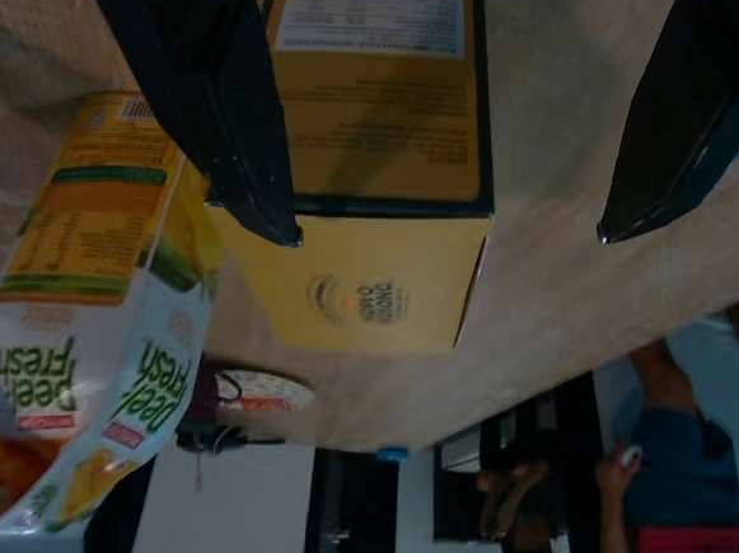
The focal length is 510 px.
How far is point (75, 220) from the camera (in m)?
0.221
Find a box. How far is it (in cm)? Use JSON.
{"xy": [379, 65], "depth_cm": 15.9}
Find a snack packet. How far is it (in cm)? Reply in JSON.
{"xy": [108, 279], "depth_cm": 20.9}
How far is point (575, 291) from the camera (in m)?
0.441
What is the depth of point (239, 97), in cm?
7.4
